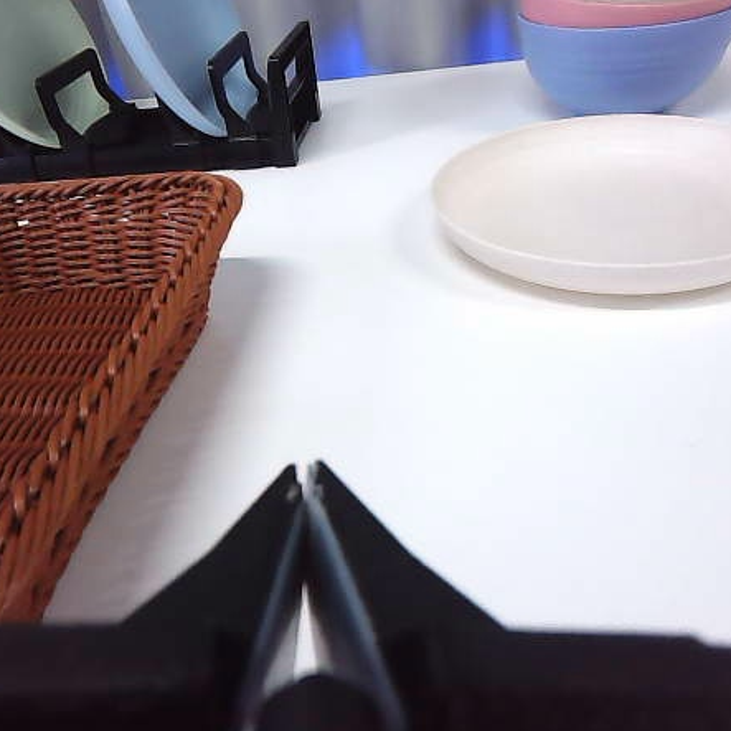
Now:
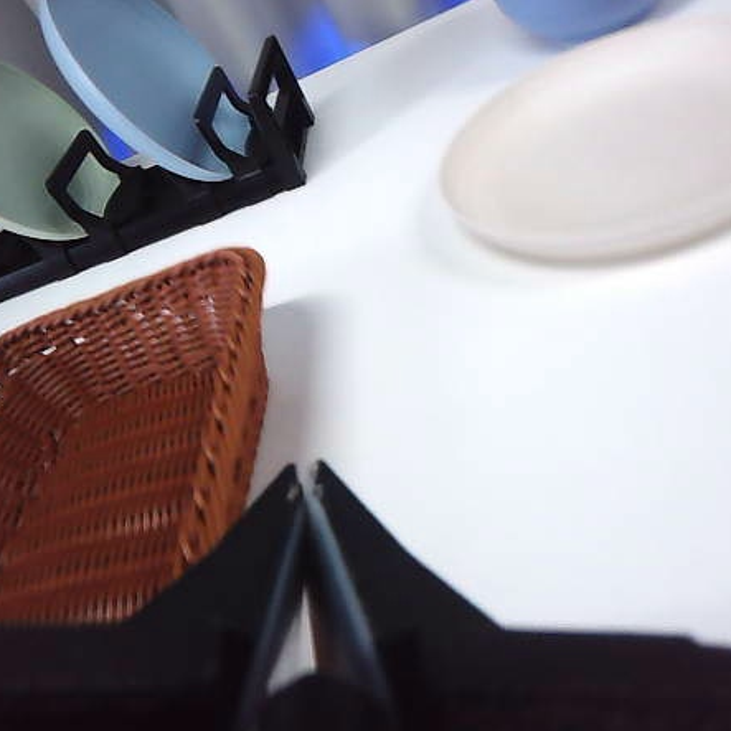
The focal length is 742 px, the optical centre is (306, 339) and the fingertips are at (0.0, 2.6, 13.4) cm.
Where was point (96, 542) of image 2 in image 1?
out of view
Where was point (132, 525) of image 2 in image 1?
[12, 408]
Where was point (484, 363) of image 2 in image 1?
[434, 356]
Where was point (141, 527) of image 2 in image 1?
[20, 412]
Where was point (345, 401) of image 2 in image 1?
[281, 355]
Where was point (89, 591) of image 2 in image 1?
out of view
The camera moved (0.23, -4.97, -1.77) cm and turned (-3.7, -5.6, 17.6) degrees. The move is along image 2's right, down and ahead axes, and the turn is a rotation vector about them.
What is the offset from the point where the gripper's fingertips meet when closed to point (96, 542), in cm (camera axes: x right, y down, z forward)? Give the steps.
In image 1: out of view, so can't triangulate
Depth ~ 37.1 cm
Right of the camera = (x - centre x) * depth / focal length = (96 - 306) * 37.1 / 742 = -10.5 cm
Down from the camera = (y - centre y) * depth / focal length = (542 - 339) * 37.1 / 742 = 10.2 cm
Offset = (right, down, depth) - fingertips = (-10.5, 10.2, 37.1) - (0.0, 2.6, 13.4) = (-10.5, 7.6, 23.7) cm
Between the fingers? no
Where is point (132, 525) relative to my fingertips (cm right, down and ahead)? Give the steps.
In image 1: (12, 408)
Lens distortion: small
Corrected for the turn = (12, 408) rotated by (3.7, 5.6, -17.6) degrees = (119, 431)
Disparity in y = 431 - 525 = -94 px
Pixels from centre = 431 - 339 = 92 px
Depth = (focal length * move down - pixels from centre * move ahead) / disparity = (742 * (-4.97) - 92 * (-1.77)) / (-94) = (-3687.74 - (-162.84)) / (-94) = -3524.9 / (-94) = 37.5 cm
Right of the camera = (x - centre x) * depth / focal length = (132 - 306) * 37.5 / 742 = -8.8 cm
Down from the camera = (y - centre y) * depth / focal length = (525 - 339) * 37.5 / 742 = 9.4 cm
Offset = (right, down, depth) - fingertips = (-8.8, 9.4, 37.5) - (0.0, 2.6, 13.4) = (-8.8, 6.8, 24.1) cm
Between the fingers? no
